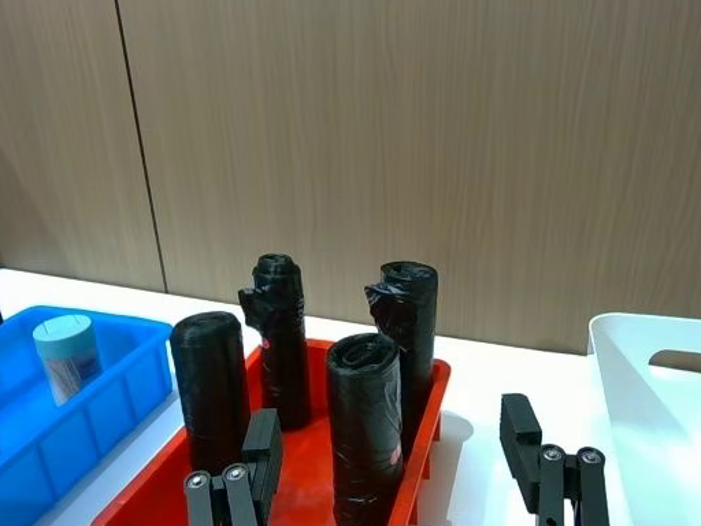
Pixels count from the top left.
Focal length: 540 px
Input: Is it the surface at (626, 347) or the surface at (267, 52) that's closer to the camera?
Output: the surface at (626, 347)
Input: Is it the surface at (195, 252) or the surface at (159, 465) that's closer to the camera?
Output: the surface at (159, 465)
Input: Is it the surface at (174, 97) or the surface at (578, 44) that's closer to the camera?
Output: the surface at (578, 44)
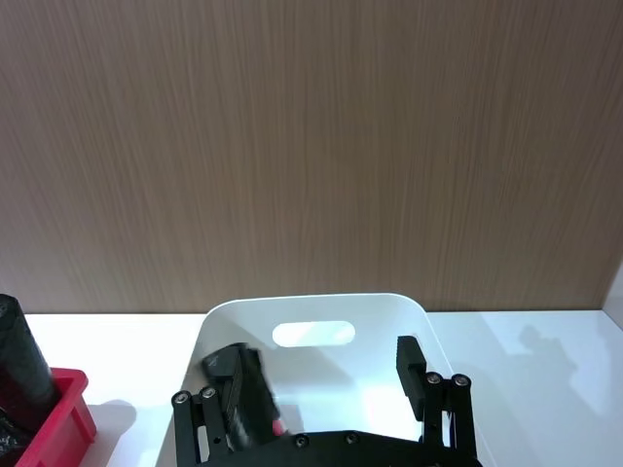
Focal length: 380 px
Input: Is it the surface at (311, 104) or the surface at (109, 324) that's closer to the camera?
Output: the surface at (311, 104)
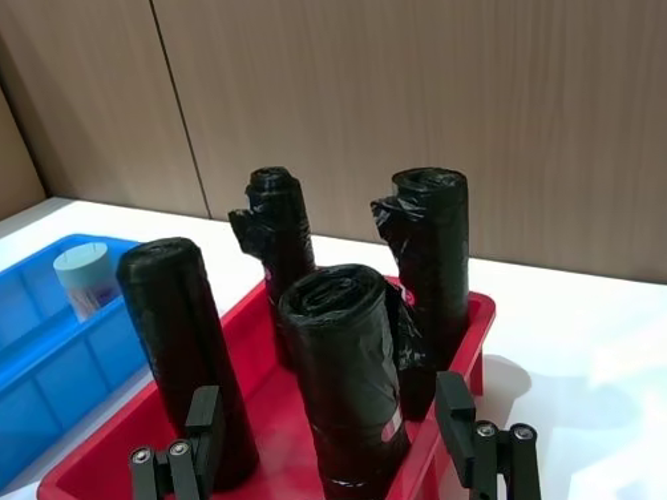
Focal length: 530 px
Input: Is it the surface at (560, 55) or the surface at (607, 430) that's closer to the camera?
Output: the surface at (607, 430)
